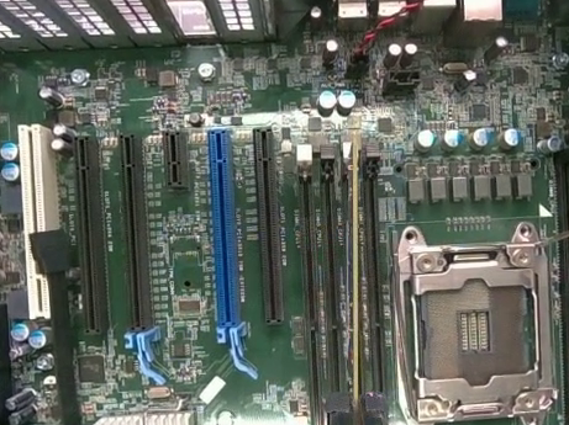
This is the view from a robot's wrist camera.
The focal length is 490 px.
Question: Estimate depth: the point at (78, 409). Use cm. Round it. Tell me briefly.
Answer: I'd say 23 cm.

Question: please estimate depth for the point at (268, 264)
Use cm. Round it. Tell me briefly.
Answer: Close to 23 cm.

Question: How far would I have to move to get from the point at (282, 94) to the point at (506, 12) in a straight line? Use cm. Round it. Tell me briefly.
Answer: It comes to 12 cm.

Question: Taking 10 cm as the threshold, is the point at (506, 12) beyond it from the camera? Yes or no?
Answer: yes

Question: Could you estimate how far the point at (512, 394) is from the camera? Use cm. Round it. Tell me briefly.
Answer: That's 22 cm.

